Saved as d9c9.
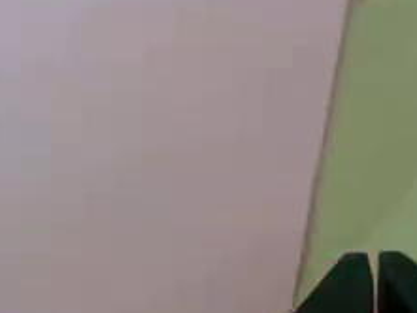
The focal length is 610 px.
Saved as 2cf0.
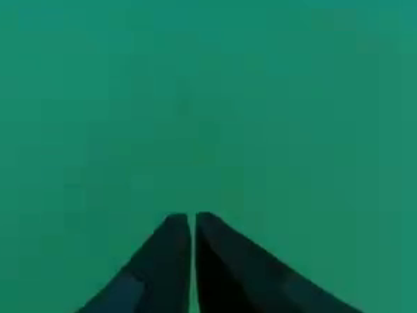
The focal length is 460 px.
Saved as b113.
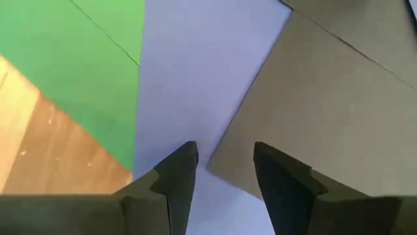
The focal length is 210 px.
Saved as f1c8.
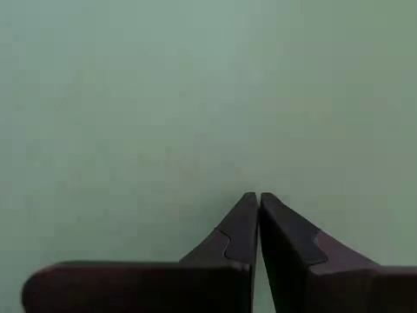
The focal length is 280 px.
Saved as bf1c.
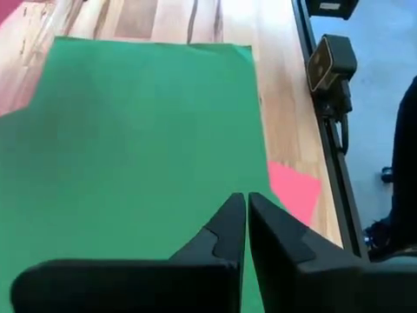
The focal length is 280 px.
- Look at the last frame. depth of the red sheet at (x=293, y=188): 25 cm
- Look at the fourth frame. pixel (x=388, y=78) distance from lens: 12 cm
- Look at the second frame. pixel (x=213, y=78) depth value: 22 cm
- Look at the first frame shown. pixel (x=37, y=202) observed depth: 16 cm
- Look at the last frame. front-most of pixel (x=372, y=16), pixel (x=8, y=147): Pixel (x=8, y=147)
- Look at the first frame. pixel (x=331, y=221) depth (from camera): 13 cm
